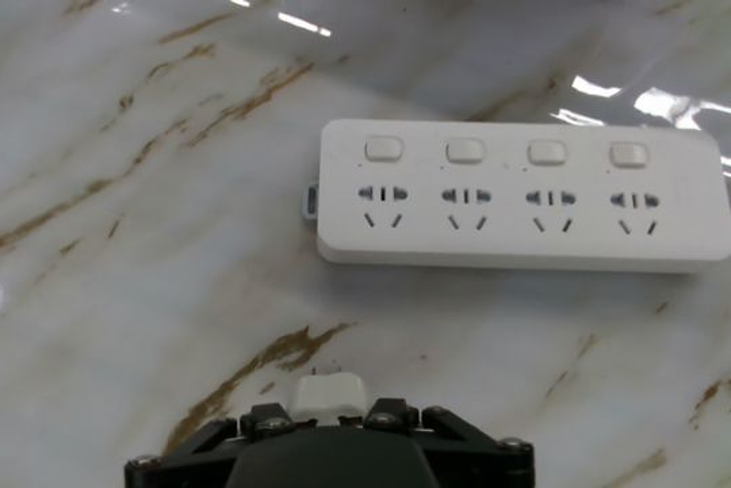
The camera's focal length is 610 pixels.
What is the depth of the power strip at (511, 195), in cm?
30.8
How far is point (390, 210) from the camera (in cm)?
30.4
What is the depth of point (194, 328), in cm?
31.2
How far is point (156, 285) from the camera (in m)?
0.320
